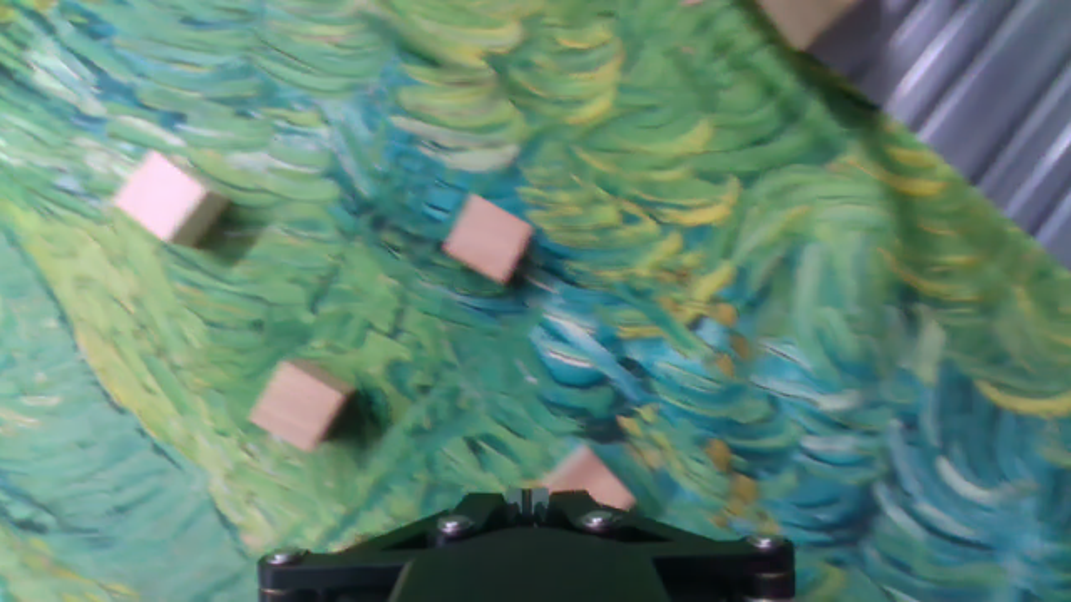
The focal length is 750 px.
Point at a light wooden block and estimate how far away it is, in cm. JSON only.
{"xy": [303, 398], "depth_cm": 33.2}
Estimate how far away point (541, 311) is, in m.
0.368
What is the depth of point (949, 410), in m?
0.374
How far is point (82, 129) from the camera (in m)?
0.362
